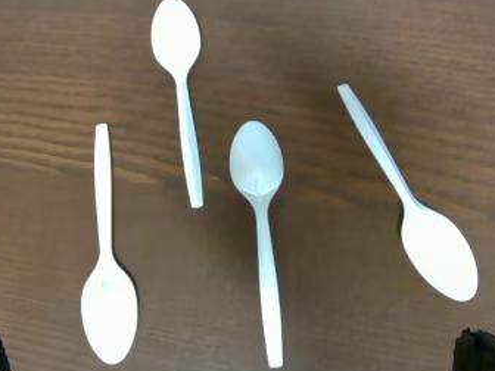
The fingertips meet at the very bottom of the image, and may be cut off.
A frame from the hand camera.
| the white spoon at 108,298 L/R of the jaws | Left |
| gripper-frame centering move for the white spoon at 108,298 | Left by 76 mm / down by 133 mm |
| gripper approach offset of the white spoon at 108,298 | 182 mm |
